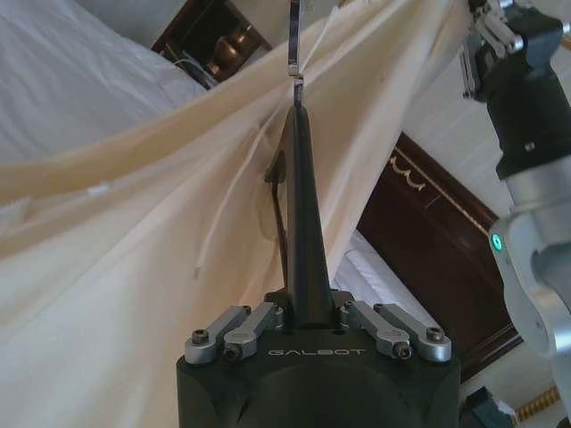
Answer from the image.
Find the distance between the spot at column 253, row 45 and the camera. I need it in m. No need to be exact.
That's 2.69 m.
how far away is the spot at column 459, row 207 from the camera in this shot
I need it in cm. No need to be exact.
The camera is 167 cm from the spot at column 459, row 207.
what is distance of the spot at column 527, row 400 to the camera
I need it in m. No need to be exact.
That's 1.40 m.
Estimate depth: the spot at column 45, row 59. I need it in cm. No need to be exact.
Maybe 76 cm.
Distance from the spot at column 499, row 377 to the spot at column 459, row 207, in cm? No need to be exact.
I get 76 cm.
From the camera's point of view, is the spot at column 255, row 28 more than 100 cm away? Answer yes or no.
yes
